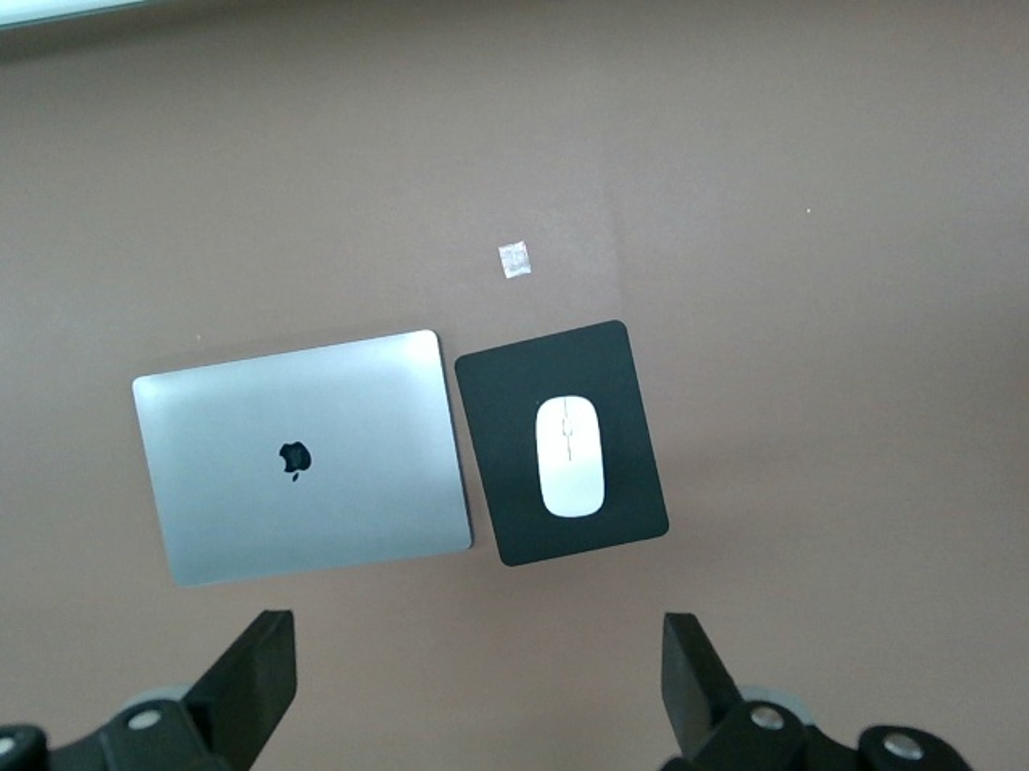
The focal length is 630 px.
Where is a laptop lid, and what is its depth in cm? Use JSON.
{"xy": [295, 461], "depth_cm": 59.3}
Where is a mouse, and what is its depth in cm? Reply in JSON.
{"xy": [569, 453], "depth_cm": 57.0}
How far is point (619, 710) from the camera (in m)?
0.60
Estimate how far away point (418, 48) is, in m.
0.56
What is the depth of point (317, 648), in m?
0.62
